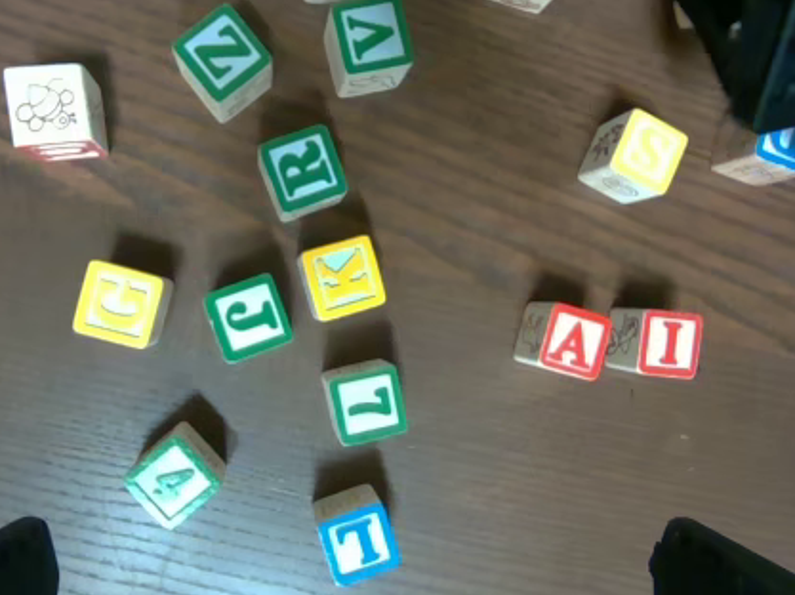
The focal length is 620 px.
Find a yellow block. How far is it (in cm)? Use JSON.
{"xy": [338, 267], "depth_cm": 25.8}
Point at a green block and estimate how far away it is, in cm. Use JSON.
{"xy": [250, 319], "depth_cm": 25.5}
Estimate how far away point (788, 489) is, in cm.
32.8
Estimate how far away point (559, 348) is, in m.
0.27
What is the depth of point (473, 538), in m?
0.30
